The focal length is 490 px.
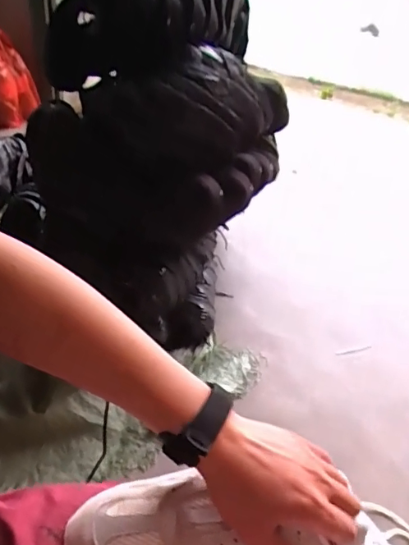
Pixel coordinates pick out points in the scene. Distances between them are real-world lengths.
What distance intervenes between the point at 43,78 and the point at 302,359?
112.0cm

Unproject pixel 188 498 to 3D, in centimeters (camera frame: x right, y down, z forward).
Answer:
(-1.3, 18.9, 40.9)

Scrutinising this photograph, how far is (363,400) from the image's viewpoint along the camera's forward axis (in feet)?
3.46

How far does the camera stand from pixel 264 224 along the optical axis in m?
1.52

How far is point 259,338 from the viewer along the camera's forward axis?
3.880 feet

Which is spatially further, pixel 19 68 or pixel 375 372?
pixel 19 68

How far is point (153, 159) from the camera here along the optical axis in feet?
2.96

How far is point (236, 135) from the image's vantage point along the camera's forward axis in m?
0.85

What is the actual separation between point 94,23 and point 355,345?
0.89m

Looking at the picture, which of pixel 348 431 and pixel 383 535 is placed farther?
pixel 348 431

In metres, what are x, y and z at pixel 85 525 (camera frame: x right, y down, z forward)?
(-0.094, 0.200, 0.384)

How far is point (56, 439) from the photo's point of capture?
0.91m

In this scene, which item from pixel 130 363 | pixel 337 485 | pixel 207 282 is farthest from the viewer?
pixel 207 282

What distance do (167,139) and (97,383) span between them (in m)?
0.57

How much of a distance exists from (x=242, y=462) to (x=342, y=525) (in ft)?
0.30

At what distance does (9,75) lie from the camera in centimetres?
144.9

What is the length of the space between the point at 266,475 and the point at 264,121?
630mm

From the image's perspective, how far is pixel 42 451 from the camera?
0.90 m

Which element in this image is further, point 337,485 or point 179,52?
point 179,52

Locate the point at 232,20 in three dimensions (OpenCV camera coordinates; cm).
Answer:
(4.7, -43.5, 85.7)

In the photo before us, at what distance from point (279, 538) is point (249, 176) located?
629 mm

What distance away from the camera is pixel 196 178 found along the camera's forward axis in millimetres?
852

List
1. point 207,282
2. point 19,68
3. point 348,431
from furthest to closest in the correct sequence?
point 19,68
point 207,282
point 348,431
